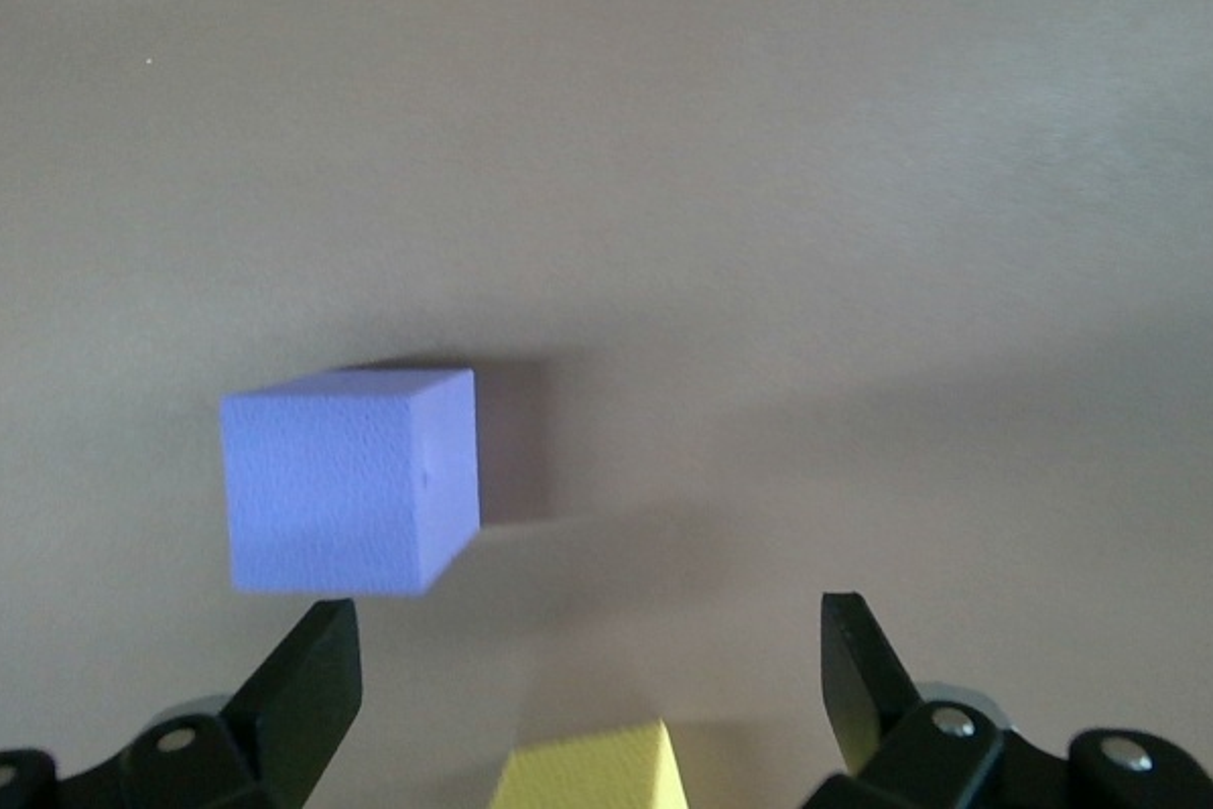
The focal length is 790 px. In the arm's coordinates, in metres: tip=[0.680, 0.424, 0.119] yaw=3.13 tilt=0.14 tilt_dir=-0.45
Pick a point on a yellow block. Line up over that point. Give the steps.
Yellow block: pixel (618, 769)
Going straight down, the gripper lands at: (651, 469)
Error right in the picture ≈ -0.011 m
Error up in the picture ≈ -0.100 m
Picture right, in the arm's axes = (cos(yaw), sin(yaw)) = (cos(3.13), sin(3.13)) = (-1.000, 0.012)
Picture up, in the arm's axes = (-sin(yaw), cos(yaw)) = (-0.012, -1.000)
Move = error right · picture right + error up · picture up = -0.011 · (-1.000, 0.012) + (-0.100) · (-0.012, -1.000) = (0.012, 0.100) m
Target = tip + move = (0.680, 0.424) + (0.012, 0.100) = (0.692, 0.524) m
Length of the move = √(0.012² + 0.100²) = 0.101 m
Lined up before moving (within 0.02 m)? 0.101 ≥ 0.02, so no
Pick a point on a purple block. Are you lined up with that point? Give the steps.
Purple block: pixel (350, 462)
Going straight down, the gripper lands at: (651, 469)
Error right in the picture ≈ -0.082 m
Error up in the picture ≈ 0.017 m
Picture right, in the arm's axes = (cos(yaw), sin(yaw)) = (cos(3.13), sin(3.13)) = (-1.000, 0.012)
Picture up, in the arm's axes = (-sin(yaw), cos(yaw)) = (-0.012, -1.000)
Move = error right · picture right + error up · picture up = -0.082 · (-1.000, 0.012) + 0.017 · (-0.012, -1.000) = (0.082, -0.018) m
Target = tip + move = (0.680, 0.424) + (0.082, -0.018) = (0.762, 0.406) m
Length of the move = √(0.082² + (-0.018)²) = 0.084 m
Lined up (within 0.02 m)? 0.084 ≥ 0.02, so no
